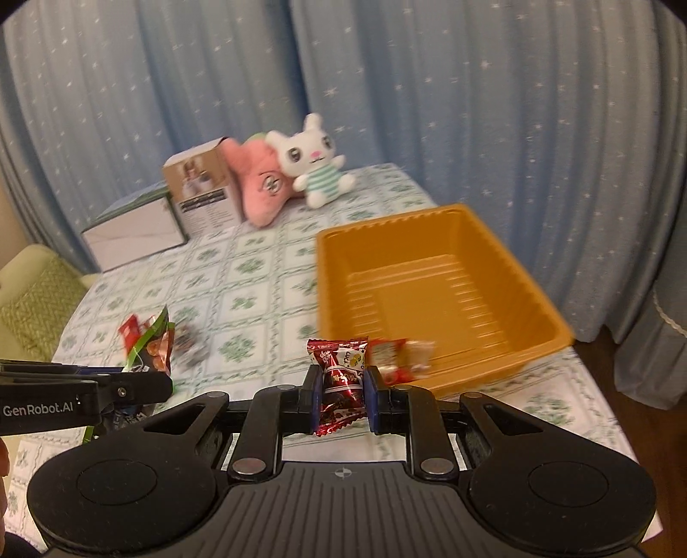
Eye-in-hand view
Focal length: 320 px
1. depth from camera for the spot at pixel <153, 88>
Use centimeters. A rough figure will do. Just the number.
71
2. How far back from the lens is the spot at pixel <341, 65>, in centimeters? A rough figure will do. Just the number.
62
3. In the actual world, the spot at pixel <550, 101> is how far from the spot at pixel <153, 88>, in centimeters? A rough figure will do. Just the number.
117
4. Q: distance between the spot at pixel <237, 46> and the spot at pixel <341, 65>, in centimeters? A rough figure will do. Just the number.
29
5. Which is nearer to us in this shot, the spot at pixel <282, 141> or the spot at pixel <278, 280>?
spot at pixel <278, 280>
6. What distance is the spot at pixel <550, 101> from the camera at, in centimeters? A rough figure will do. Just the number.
62
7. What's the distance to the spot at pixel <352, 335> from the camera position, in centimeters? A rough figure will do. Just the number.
35
